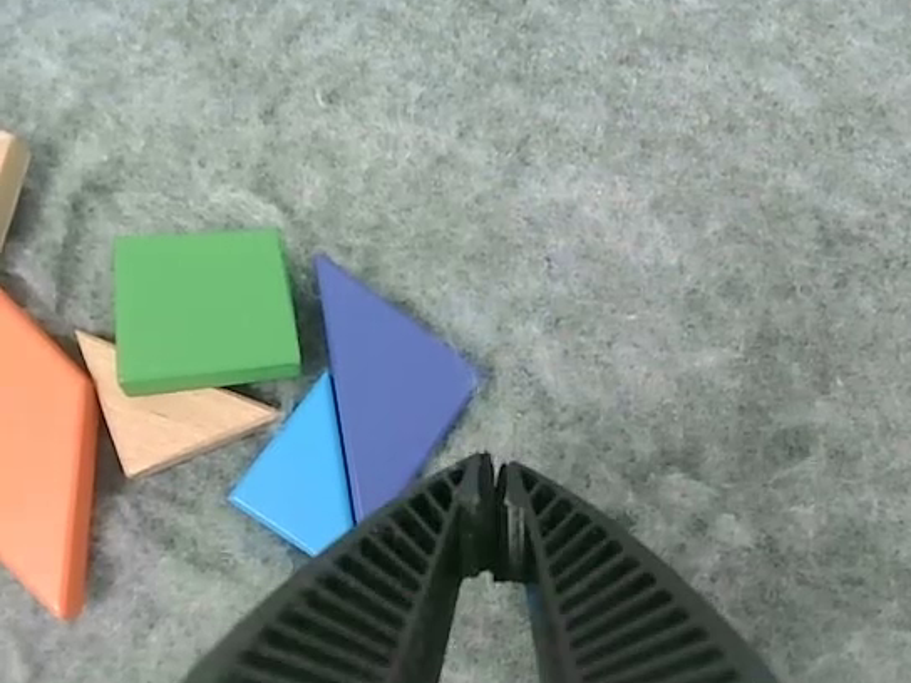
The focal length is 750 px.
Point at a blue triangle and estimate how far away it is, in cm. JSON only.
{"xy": [404, 385], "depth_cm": 17.1}
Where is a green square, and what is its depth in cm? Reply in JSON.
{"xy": [203, 300], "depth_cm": 16.3}
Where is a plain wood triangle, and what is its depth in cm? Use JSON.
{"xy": [158, 431], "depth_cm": 16.0}
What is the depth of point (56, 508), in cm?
15.0
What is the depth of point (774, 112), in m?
0.218
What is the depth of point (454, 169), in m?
0.194
